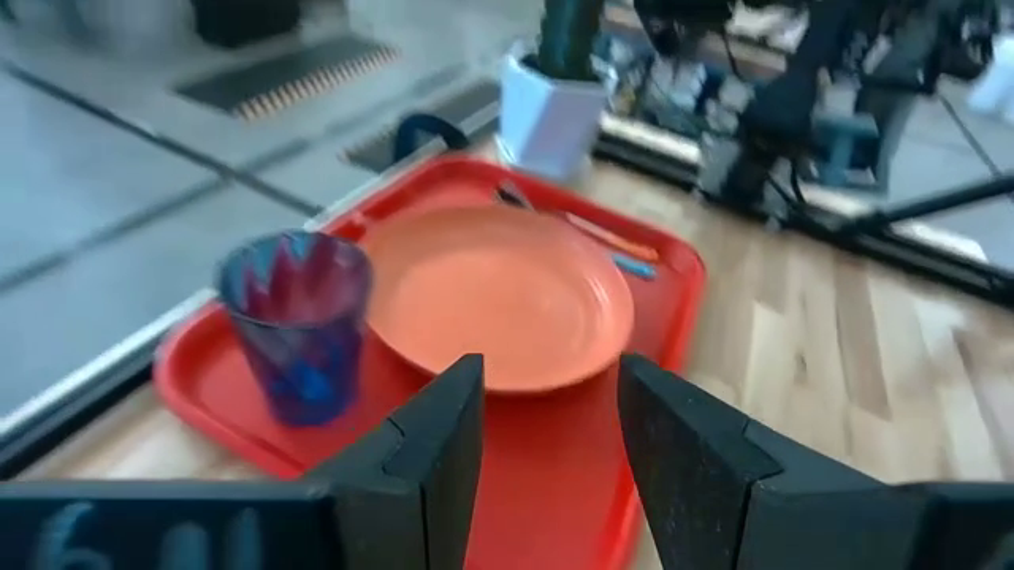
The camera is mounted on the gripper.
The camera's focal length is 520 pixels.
the cup seen at (293, 277) span across:
7.7 centimetres
the cup seen at (293, 277) size along longest axis:
12.6 centimetres
the red tray seen at (558, 507) distance from viewpoint:
34.8 centimetres
